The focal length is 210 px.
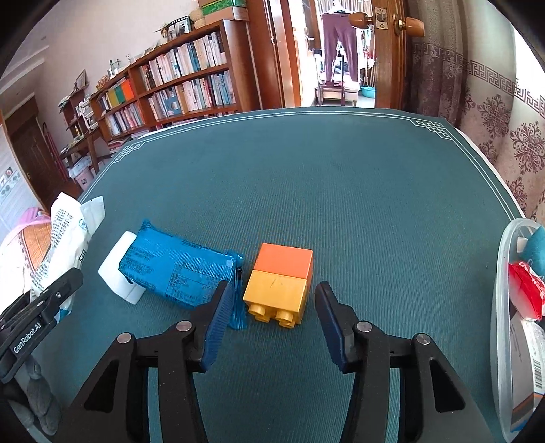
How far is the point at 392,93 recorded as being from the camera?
344mm

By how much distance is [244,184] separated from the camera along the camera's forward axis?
0.719 ft

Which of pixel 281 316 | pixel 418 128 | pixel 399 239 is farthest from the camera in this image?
pixel 418 128

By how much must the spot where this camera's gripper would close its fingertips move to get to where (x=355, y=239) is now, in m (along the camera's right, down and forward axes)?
(0.064, -0.029, 0.029)

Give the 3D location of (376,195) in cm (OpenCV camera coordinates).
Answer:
(10.0, -3.4, 18.3)

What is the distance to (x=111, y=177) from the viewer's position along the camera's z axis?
0.315 m

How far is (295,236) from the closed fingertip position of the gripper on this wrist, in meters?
0.053

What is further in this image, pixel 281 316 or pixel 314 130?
pixel 314 130

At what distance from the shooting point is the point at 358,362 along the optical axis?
0.201 feet

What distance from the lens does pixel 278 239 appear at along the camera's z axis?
16.9 cm

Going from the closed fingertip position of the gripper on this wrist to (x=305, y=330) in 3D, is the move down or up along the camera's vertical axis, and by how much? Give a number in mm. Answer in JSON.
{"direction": "down", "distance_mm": 26}

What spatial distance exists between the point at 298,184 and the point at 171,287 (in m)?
0.150

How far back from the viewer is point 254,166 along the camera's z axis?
0.781 feet

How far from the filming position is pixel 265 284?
11.2 cm

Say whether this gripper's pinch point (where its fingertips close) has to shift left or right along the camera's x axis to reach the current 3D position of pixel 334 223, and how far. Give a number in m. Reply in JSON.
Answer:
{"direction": "right", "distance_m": 0.050}

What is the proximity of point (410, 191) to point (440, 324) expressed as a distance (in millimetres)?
135

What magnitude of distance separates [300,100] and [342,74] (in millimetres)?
735

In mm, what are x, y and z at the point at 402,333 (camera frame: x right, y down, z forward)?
(84, 67, 106)

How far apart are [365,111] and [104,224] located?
46.8 cm

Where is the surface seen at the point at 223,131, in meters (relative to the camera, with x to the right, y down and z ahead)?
(-0.084, -0.169, 0.321)

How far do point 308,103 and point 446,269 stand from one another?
9.371 ft

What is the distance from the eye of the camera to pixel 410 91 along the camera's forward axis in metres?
0.551

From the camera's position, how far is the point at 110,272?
0.134 m

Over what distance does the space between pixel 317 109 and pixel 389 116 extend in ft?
0.444

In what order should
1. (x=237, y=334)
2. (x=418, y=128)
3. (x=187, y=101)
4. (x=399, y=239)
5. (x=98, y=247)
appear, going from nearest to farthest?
(x=237, y=334)
(x=399, y=239)
(x=98, y=247)
(x=418, y=128)
(x=187, y=101)

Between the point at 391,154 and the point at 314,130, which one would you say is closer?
the point at 391,154

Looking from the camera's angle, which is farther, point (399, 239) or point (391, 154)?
point (391, 154)
